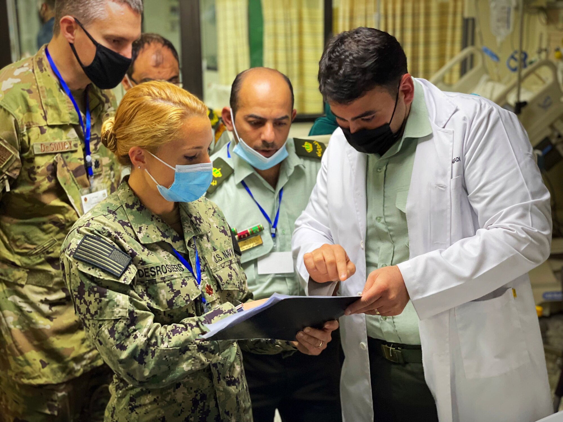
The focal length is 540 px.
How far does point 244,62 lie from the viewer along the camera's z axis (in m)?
4.58

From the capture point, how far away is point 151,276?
1289mm

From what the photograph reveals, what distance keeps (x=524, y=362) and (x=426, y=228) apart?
0.44 m

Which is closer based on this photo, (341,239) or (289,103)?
(341,239)

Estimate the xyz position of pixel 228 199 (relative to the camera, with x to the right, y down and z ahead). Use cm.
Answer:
(-19, -4, 196)

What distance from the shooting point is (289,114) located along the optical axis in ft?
6.60

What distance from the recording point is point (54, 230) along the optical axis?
6.33 feet

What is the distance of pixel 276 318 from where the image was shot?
120cm

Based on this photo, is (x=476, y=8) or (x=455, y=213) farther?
(x=476, y=8)

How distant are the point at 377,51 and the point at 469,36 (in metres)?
3.60

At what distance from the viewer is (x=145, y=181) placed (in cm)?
137

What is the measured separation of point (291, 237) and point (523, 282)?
0.79 m

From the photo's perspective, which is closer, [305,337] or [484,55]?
[305,337]

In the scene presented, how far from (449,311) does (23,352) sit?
1446 mm

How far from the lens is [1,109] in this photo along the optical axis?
1.82m

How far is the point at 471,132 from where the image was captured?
1429 millimetres

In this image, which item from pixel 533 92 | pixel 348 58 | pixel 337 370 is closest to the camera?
pixel 348 58

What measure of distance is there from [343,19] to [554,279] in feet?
8.38

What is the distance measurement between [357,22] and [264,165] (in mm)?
2936

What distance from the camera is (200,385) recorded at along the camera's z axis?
1384 mm

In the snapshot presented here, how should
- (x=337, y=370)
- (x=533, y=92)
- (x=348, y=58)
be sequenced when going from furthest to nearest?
(x=533, y=92), (x=337, y=370), (x=348, y=58)

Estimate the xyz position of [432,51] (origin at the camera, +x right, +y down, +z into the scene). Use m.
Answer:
(1.28, -1.35, 4.62)

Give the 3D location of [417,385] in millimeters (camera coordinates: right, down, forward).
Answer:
(385, 496, 1547)
